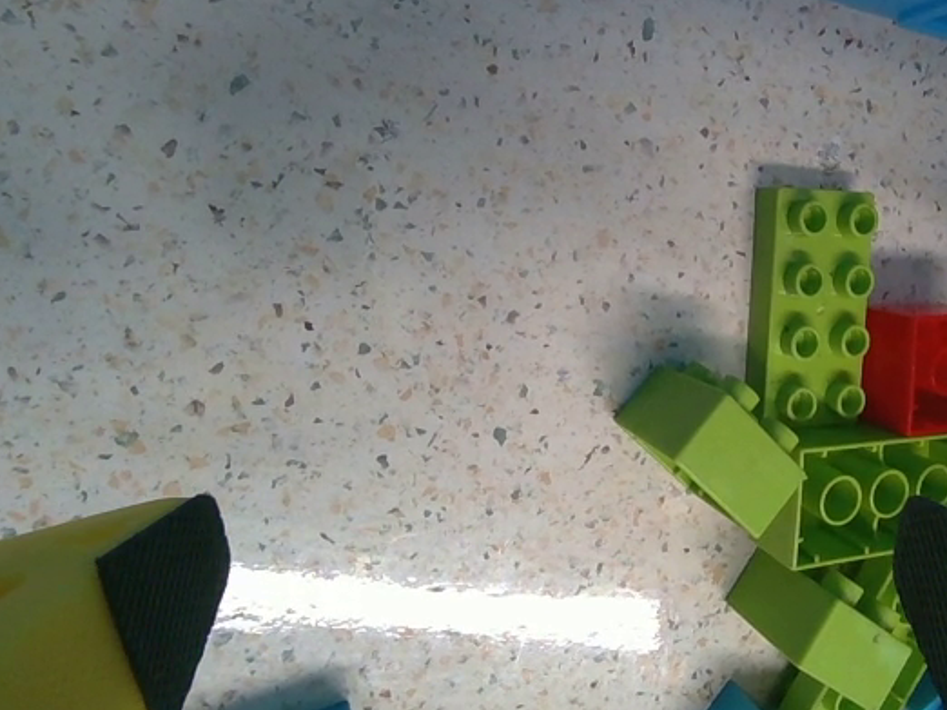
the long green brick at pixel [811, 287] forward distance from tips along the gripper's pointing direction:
3.7 inches.
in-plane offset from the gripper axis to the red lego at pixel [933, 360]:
Right: 3.9 inches, then down: 1.2 inches.
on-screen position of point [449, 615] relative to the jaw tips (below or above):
Below.
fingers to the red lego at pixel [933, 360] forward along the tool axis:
3.5 inches.
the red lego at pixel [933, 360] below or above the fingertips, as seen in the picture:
Above.
